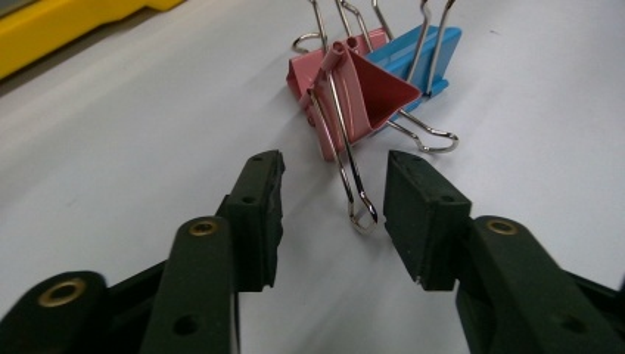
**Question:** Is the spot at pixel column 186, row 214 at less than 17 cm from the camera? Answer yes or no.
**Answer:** Yes.

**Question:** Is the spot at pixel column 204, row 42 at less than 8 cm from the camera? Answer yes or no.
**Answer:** No.

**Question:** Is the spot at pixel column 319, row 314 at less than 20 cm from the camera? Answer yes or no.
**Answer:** Yes.

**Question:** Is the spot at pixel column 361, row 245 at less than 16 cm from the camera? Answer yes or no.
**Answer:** Yes.

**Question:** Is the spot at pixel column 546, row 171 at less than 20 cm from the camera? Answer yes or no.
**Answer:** Yes.

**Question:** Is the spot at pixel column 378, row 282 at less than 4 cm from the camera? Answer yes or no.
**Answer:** No.

